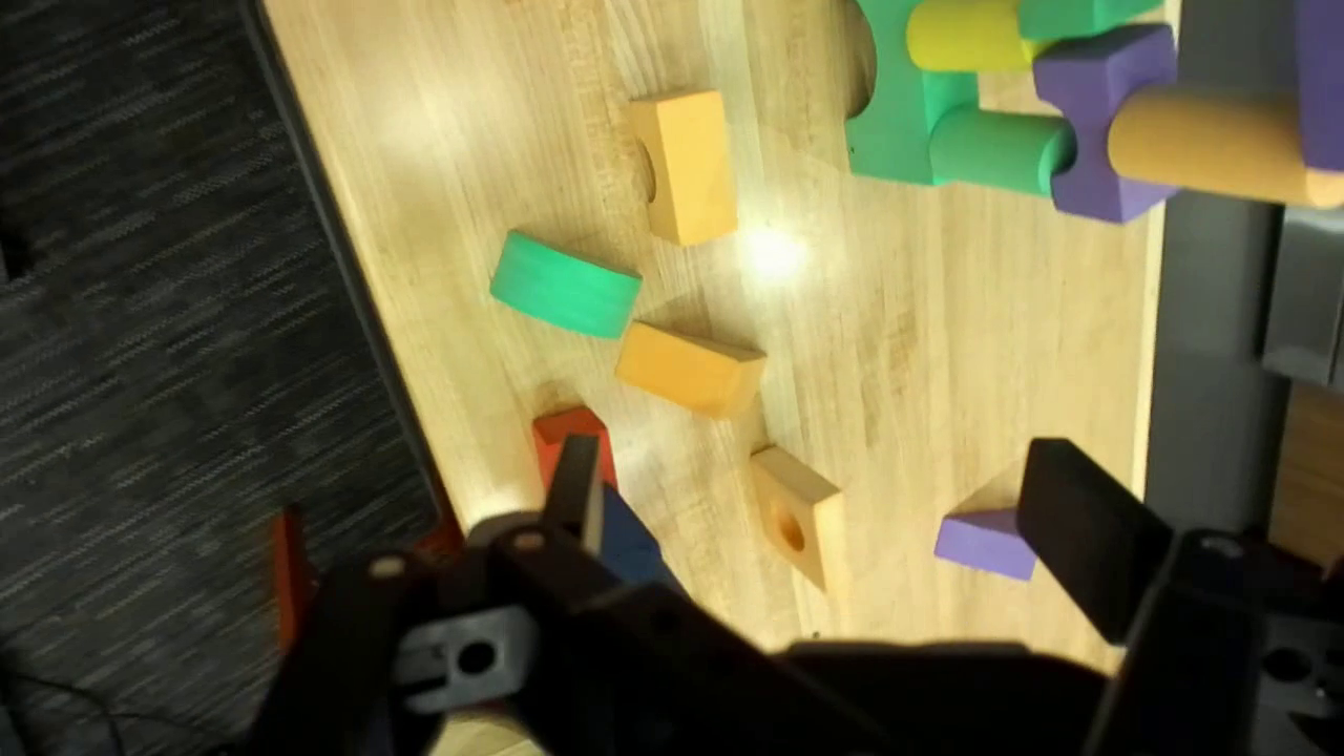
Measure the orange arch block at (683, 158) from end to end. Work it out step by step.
Physical span ≈ 7.6 cm
Endpoints: (673, 94), (698, 242)
Span in the image = √((698 − 673)² + (242 − 94)²) = 150 px
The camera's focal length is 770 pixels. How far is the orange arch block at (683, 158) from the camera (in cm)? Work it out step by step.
Distance = focal length × physical span / span in the image = 770 × 7.6 / 150 = 39.0 cm
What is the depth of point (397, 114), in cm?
37.2
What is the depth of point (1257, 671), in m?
0.08
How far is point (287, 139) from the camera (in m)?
1.21
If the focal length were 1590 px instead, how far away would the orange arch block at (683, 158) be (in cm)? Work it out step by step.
Distance = focal length × physical span / span in the image = 1590 × 7.6 / 150 = 80.6 cm
